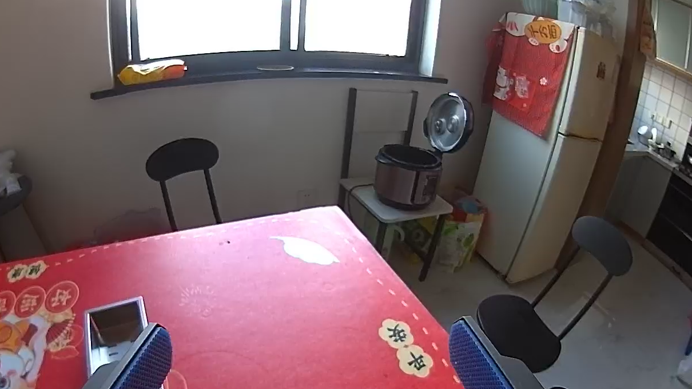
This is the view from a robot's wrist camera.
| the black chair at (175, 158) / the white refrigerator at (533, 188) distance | 155 centimeters. |
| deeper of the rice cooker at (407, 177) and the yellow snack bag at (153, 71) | The rice cooker. |
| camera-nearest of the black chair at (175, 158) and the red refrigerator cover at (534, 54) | The black chair. |
